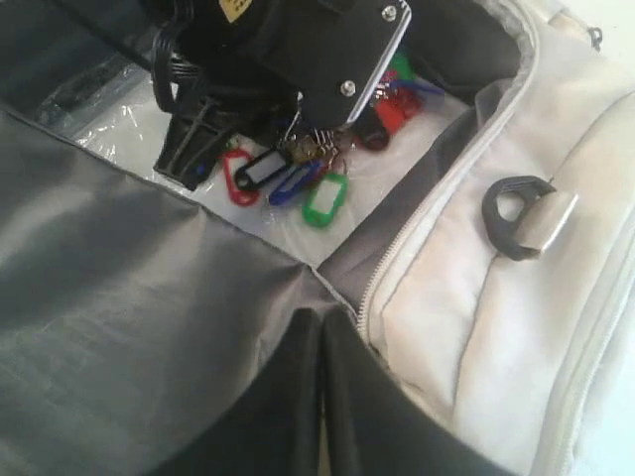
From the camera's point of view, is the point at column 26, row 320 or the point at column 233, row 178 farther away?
the point at column 233, row 178
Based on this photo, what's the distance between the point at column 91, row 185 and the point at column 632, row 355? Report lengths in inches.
roughly 11.1 inches
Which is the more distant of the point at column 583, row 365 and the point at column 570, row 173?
the point at column 570, row 173
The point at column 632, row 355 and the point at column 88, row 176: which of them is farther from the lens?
the point at column 88, row 176
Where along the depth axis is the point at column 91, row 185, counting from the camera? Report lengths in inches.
roughly 11.3 inches
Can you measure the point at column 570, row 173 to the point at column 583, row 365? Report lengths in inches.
roughly 3.7 inches
